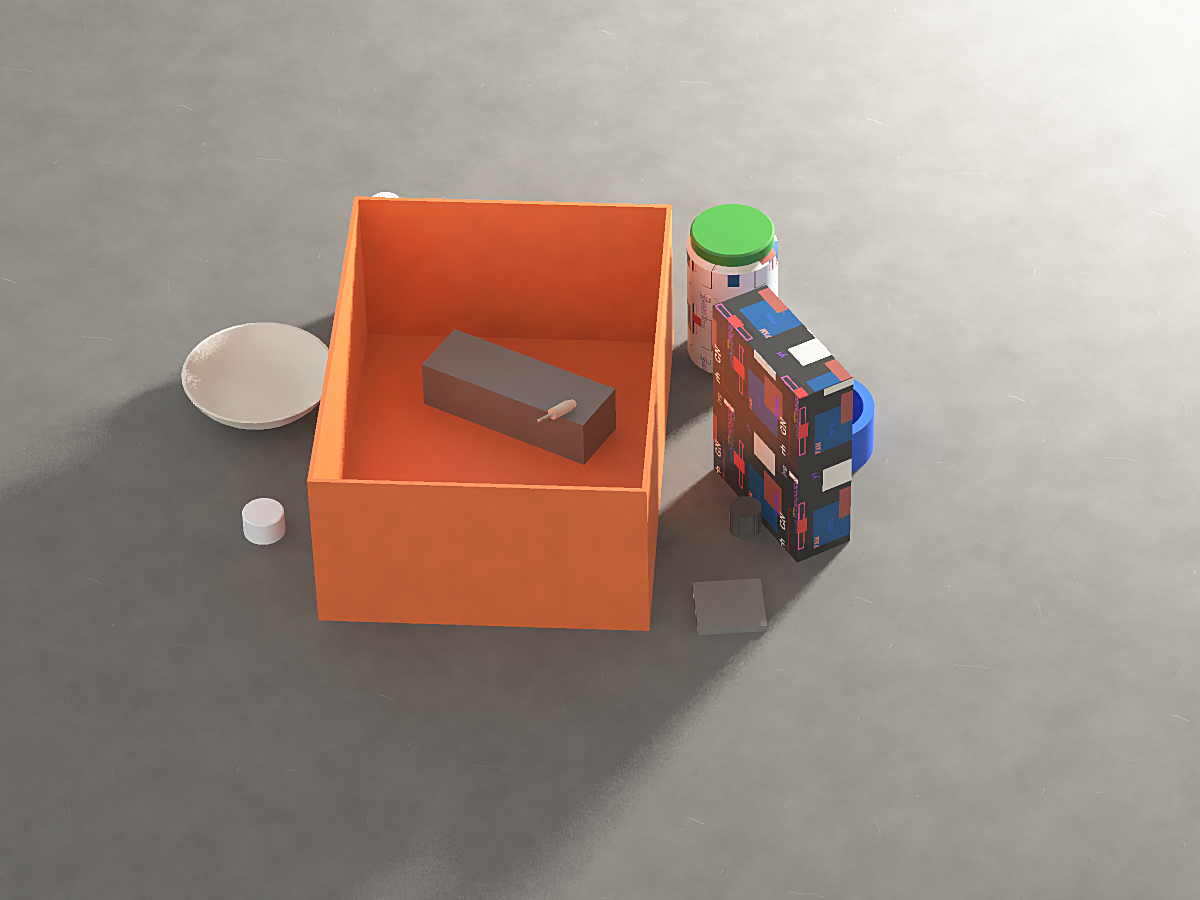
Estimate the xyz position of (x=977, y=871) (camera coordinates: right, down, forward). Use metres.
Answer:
(0.322, 0.360, 4.084)

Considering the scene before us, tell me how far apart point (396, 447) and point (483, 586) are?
259mm

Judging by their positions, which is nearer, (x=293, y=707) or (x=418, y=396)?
(x=293, y=707)

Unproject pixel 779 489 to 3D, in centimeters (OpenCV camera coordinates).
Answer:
(16.3, 3.6, 435.0)

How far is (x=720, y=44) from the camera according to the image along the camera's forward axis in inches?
195.22

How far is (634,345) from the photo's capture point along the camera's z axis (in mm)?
4601

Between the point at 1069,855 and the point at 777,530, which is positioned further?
the point at 777,530

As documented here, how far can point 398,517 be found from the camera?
4.24m

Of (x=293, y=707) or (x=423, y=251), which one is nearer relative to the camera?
(x=293, y=707)

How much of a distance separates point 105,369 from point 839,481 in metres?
0.75

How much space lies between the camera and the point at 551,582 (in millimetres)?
4279

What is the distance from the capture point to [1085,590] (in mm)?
4339

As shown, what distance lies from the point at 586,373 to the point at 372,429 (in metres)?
0.22

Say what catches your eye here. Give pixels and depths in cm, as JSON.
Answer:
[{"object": "bowl", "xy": [256, 375], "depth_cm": 457.7}, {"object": "cap", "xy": [745, 517], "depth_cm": 438.1}]

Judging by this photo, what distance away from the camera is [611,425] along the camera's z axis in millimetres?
4500

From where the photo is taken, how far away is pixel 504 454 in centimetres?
448.8

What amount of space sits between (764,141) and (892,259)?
0.738 feet

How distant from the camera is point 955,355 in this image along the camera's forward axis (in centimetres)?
458.5
